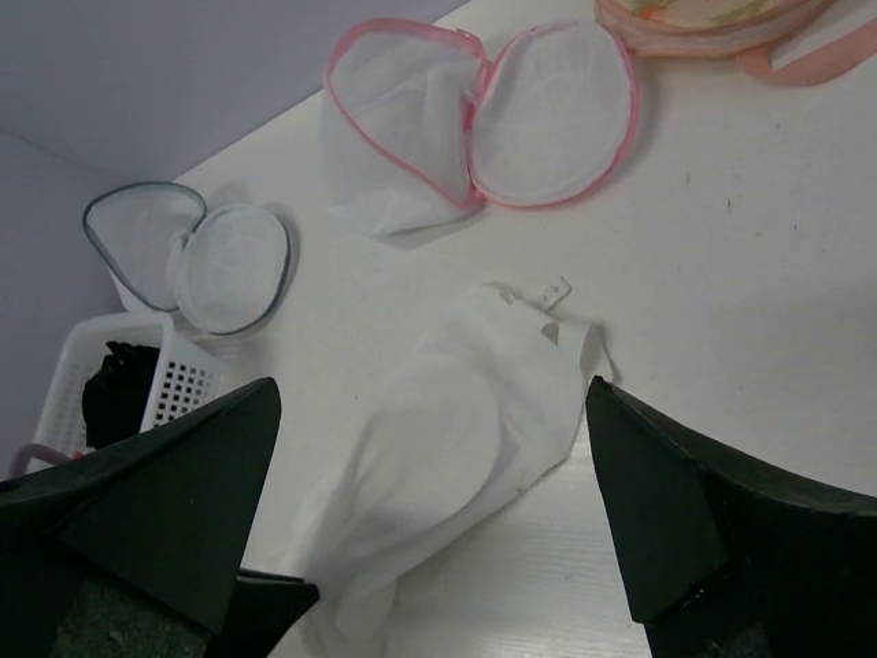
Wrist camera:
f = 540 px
Q1. Does the smooth white garment at column 480, row 414 sit on the left-hand side of the gripper in this picture?
A1. No.

Q2. camera to the pink strap at column 844, row 54 distance pls
A2. 0.336 metres.

Q3. is the pink strap at column 844, row 54 on the gripper's right side
A3. Yes.

Q4. Is the gripper going to be short of the laundry bag at column 436, row 130 even after moving 0.1 metres in the direction it points?
A4. Yes.

Q5. the depth at the smooth white garment at column 480, row 414?
A5. 0.422 metres.

